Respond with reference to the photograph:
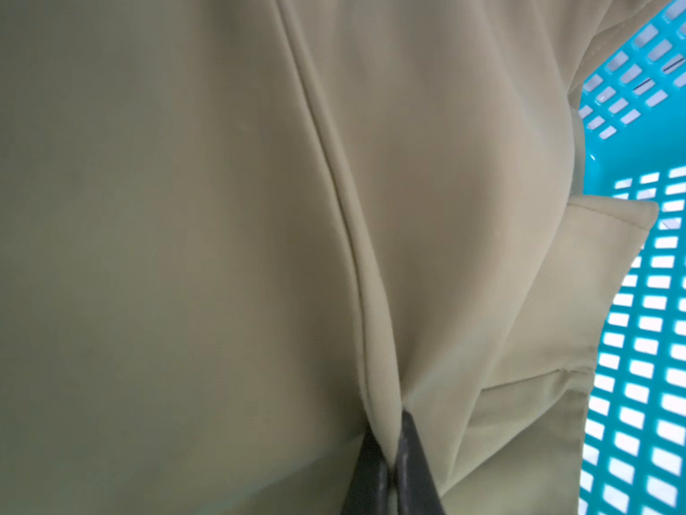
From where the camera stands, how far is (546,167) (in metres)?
0.10

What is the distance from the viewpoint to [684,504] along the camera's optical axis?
3.86 inches

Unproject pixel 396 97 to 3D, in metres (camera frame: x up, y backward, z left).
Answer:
(0.045, -0.088, -0.016)

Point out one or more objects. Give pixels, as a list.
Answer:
- olive skirt [176, 218]

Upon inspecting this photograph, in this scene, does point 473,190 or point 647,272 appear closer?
point 473,190

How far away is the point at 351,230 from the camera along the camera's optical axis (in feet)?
0.28

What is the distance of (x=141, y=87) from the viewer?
0.08m

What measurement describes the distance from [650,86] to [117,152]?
0.25 metres

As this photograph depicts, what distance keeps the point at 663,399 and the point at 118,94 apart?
0.721 ft

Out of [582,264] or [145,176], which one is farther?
[582,264]

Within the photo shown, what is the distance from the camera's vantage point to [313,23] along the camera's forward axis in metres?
0.08

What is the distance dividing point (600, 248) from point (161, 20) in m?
0.17

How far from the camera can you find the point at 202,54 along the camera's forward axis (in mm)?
80

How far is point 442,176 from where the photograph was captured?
0.09m

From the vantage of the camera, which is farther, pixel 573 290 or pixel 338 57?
pixel 573 290

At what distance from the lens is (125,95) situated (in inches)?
3.13

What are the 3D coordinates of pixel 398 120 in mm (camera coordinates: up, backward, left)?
(38, -88, -17)
